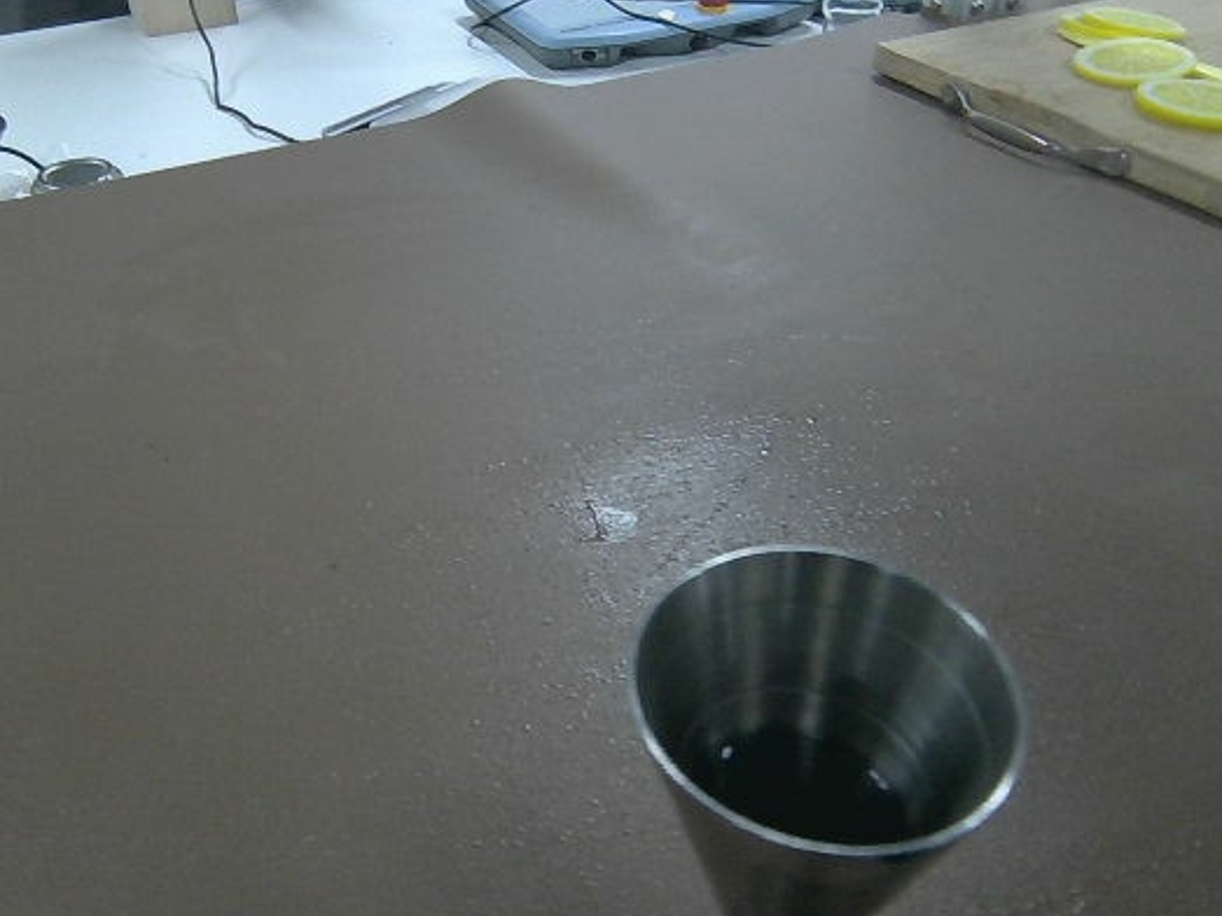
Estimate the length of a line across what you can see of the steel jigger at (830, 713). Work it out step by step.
Real size ≈ 4.6 cm
Opposite edges: (778, 550), (890, 899)
Apparent size = sqrt((890 - 778)^2 + (899 - 550)^2) = 367 px
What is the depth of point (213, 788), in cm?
25.8
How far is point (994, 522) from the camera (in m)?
0.327
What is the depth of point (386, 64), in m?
1.002
